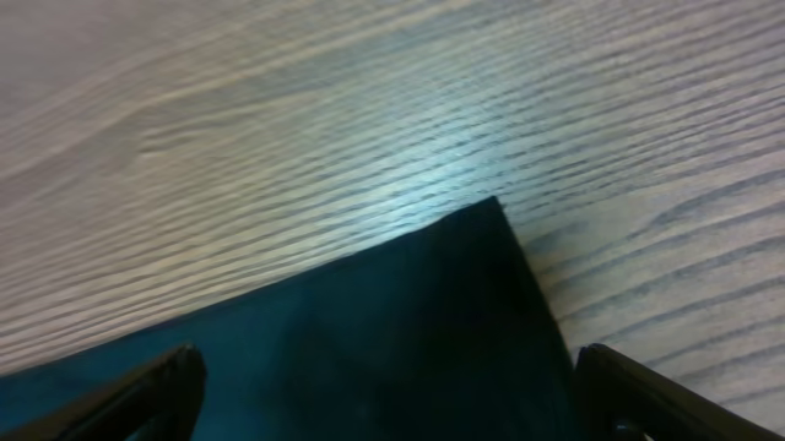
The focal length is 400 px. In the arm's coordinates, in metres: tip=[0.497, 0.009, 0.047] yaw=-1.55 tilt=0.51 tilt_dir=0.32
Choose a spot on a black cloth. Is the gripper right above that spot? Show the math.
Black cloth: at (396, 347)
Going straight down, the gripper lands at: (412, 321)
Offset right in the picture ≈ -0.006 m
Offset up in the picture ≈ -0.010 m
Picture right, in the arm's axes = (cos(yaw), sin(yaw)) = (cos(-1.55), sin(-1.55)) = (0.021, -1.000)
Picture up, in the arm's axes = (-sin(yaw), cos(yaw)) = (1.000, 0.021)
Move = offset right × picture right + offset up × picture up = -0.006 × (0.021, -1.000) + (-0.010) × (1.000, 0.021) = (-0.010, 0.006) m
Goal = tip + move = (0.497, 0.009) + (-0.010, 0.006) = (0.487, 0.015) m
Distance to move = √((-0.010)² + 0.006²) = 0.012 m
Lined up (within 0.02 m)? 0.012 < 0.02, so yes
